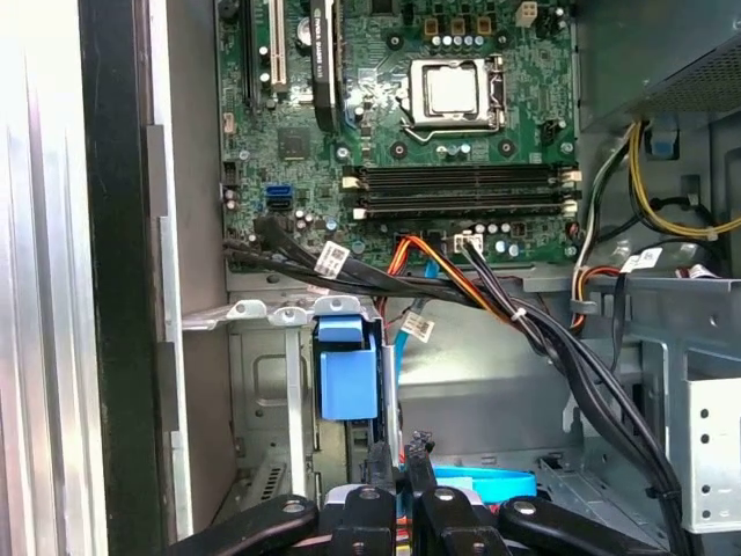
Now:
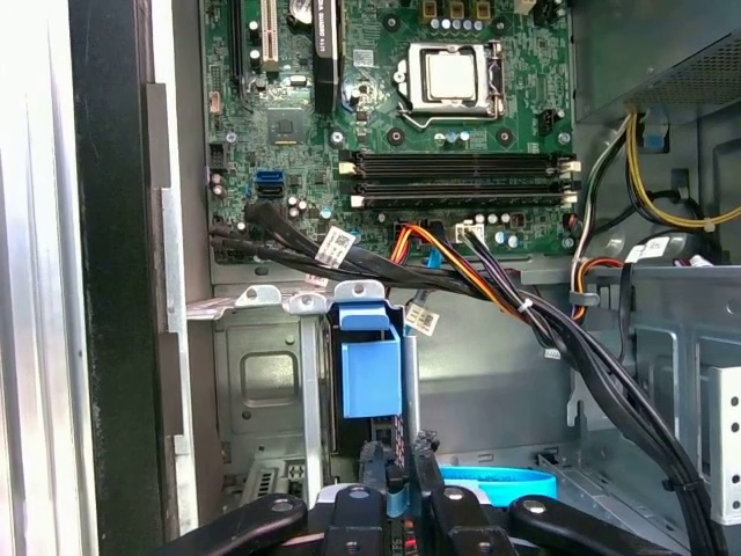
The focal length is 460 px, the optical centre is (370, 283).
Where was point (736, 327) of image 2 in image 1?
[719, 339]
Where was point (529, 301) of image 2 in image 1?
[523, 310]
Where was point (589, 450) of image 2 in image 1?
[593, 455]
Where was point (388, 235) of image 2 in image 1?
[391, 245]
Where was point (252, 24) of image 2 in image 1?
[262, 50]
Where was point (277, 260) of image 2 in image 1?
[280, 270]
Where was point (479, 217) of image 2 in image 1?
[480, 227]
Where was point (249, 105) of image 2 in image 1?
[260, 125]
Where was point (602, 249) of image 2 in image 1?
[607, 257]
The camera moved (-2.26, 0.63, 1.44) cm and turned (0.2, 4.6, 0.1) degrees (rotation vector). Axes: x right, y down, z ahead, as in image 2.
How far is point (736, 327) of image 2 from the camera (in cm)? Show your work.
Same point in image 1: (719, 339)
Lens distortion: small
Without the rotation = (719, 339) rotated by (-0.2, -4.6, -0.1) degrees = (664, 337)
Shift in x = 664 - 736 = -72 px
Pixels from centre = 664 - 370 = 294 px
Depth = (focal length · move right - pixels from centre · move ahead) / shift = (460 · (-2.26) - 294 · 1.44) / (-72) = (-1039.6 - 423.36) / (-72) = -1462.96 / (-72) = 20.3 cm
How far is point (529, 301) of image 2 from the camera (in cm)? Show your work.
Same point in image 1: (523, 310)
Lens distortion: small
Without the rotation = (523, 310) rotated by (-0.2, -4.6, -0.1) degrees = (483, 311)
Shift in x = 483 - 529 = -46 px
Pixels from centre = 483 - 370 = 113 px
Depth = (focal length · move right - pixels from centre · move ahead) / shift = (460 · (-2.26) - 113 · 1.44) / (-46) = (-1039.6 - 162.72) / (-46) = -1202.32 / (-46) = 26.1 cm
